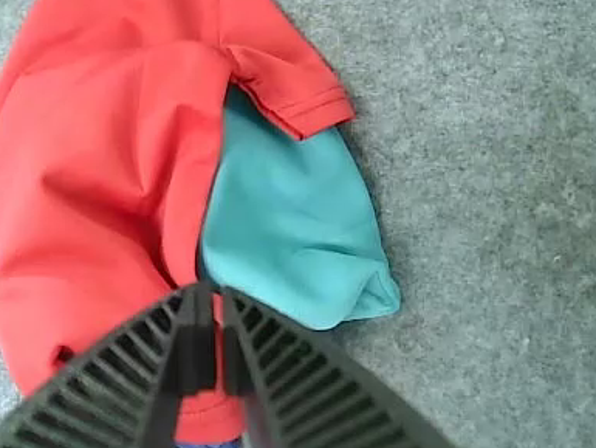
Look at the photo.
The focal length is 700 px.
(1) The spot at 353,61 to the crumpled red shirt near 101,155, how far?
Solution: 14.2 cm.
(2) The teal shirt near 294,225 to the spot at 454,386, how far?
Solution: 9.8 cm.
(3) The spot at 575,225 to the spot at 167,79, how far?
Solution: 18.6 cm.
